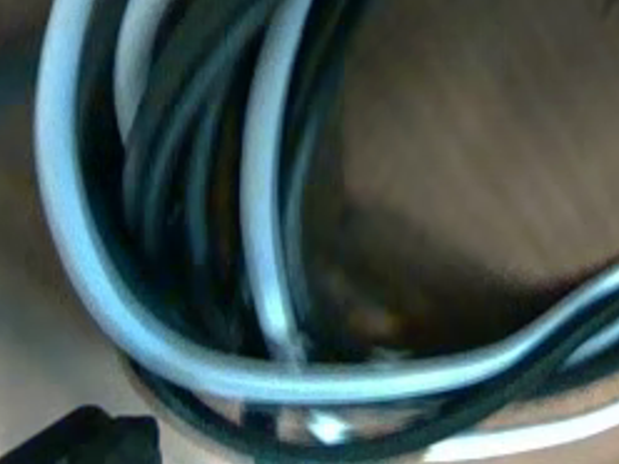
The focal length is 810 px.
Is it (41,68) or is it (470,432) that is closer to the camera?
(41,68)

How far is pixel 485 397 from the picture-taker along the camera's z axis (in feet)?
0.44

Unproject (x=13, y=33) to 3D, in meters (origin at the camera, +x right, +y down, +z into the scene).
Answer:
(-0.030, -0.021, 0.088)

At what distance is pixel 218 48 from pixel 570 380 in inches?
3.59

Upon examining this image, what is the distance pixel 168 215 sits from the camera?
0.10 m

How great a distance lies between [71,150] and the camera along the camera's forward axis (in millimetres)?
93

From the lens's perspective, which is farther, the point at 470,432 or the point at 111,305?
the point at 470,432

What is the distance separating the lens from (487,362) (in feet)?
0.43

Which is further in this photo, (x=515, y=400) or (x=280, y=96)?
(x=515, y=400)

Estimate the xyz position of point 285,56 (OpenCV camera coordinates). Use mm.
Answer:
(-2, -20, 91)

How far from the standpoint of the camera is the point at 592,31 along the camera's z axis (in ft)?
0.36

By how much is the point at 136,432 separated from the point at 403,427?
0.05 metres

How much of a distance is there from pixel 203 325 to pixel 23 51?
0.04m

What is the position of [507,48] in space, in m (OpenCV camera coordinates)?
(0.027, -0.025, 0.108)

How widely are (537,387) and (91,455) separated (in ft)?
0.25

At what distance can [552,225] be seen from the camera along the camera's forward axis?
0.422 feet

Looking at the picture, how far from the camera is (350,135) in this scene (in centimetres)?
10.7

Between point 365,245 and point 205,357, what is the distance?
0.03 m

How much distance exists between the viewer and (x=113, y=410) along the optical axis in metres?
0.12

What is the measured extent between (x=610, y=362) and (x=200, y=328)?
78mm

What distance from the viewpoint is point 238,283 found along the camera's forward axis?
108 millimetres

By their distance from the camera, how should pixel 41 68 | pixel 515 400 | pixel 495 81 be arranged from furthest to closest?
pixel 515 400
pixel 495 81
pixel 41 68

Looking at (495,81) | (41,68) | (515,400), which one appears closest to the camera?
(41,68)
